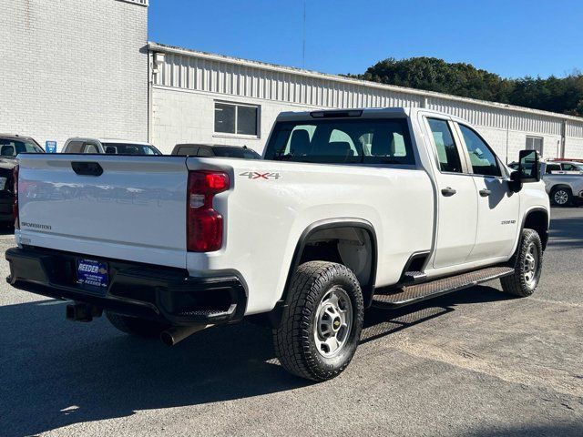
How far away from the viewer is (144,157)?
384 cm

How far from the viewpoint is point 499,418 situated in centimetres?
393

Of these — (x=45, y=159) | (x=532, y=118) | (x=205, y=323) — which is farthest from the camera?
(x=532, y=118)

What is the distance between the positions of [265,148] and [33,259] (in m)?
2.81

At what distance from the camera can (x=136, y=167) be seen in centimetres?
388

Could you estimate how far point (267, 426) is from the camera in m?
3.75

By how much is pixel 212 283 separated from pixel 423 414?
1.59 meters

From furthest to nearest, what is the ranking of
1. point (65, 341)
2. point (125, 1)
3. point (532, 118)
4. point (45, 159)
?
point (532, 118), point (125, 1), point (65, 341), point (45, 159)

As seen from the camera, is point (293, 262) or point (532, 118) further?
point (532, 118)

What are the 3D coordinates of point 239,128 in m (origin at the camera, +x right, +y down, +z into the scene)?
(-1.80, -3.09, 21.45)

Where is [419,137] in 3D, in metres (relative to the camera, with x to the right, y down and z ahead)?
(1.16, -0.73, 5.62)

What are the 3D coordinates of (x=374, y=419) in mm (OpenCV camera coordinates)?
(519, 1250, 3877)

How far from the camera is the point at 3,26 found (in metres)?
16.8

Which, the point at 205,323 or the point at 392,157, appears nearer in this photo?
the point at 205,323

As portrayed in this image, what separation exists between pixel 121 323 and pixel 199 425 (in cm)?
194

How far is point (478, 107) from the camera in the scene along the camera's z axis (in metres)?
30.7

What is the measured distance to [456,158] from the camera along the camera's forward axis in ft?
19.9

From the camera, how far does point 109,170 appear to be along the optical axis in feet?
13.2

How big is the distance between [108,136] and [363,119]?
14.2 m

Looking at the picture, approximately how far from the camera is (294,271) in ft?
14.0

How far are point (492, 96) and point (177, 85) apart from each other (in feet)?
161

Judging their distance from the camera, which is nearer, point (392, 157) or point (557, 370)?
point (557, 370)

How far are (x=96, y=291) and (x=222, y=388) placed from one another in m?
1.12
